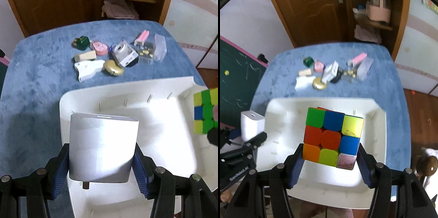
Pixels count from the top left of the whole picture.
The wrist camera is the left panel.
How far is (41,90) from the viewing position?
29.9 centimetres

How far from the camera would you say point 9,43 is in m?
0.79

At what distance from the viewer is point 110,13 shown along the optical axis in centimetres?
82.8

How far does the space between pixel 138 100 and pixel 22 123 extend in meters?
0.28

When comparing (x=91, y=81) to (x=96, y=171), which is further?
(x=91, y=81)

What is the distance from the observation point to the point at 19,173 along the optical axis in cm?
21.2

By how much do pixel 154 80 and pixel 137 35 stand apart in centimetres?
28.5

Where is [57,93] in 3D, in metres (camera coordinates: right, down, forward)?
(-0.127, -0.039, 0.297)

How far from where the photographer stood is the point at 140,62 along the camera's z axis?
34.9cm

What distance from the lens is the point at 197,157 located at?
0.801 ft

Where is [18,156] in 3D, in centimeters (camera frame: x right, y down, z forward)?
(-20.8, 11.0, 22.8)

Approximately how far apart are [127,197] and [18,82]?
1.352 ft

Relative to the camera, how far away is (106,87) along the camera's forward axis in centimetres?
21.3

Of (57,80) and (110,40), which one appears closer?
(57,80)

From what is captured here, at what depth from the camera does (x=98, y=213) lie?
188 mm

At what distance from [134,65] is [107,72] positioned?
81 mm

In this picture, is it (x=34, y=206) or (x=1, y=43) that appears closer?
(x=34, y=206)
